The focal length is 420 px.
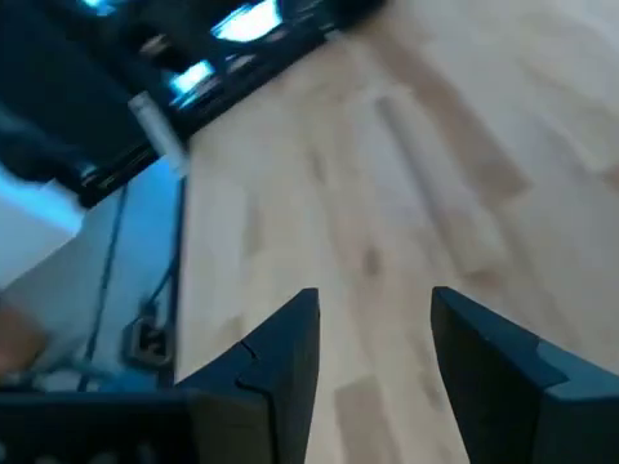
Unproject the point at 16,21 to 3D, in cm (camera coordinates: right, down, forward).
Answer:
(-40.6, -29.3, 61.0)

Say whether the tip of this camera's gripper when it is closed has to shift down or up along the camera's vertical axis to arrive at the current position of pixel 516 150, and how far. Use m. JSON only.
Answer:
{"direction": "up", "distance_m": 0.092}

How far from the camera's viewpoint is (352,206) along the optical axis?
0.440 m

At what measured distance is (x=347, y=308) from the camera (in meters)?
0.376

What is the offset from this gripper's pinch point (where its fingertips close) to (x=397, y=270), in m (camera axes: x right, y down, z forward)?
(0.060, 0.015, 0.259)

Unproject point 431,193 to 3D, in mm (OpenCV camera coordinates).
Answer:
(116, -36, 390)

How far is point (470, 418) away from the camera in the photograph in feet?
0.267

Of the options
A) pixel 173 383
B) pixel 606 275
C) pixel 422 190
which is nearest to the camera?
pixel 606 275

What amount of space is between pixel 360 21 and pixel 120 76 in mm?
386

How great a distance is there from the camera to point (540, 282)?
290 millimetres

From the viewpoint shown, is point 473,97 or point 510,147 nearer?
point 510,147

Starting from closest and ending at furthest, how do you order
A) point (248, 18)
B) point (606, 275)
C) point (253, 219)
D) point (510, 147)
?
point (606, 275) < point (510, 147) < point (253, 219) < point (248, 18)

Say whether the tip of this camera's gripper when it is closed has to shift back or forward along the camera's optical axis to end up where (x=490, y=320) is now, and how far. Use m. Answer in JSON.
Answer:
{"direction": "back", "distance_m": 0.026}

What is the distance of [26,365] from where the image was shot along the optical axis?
0.845 metres

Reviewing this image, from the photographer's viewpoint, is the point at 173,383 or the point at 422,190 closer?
the point at 422,190

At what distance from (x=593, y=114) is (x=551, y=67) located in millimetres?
79

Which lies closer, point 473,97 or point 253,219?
point 473,97

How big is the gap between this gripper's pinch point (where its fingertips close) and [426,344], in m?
0.231

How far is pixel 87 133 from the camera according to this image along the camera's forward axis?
2.479 feet

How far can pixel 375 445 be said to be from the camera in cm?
29.9

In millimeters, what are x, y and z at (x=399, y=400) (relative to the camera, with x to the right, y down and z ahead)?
(67, 126, 307)

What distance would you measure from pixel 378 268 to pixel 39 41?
604 mm

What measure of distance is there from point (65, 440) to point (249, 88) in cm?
73.8

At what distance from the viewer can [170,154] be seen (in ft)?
2.300

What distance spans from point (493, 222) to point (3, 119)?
0.761m

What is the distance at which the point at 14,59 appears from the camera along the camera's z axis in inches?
25.37

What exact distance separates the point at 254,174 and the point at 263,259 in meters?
0.152
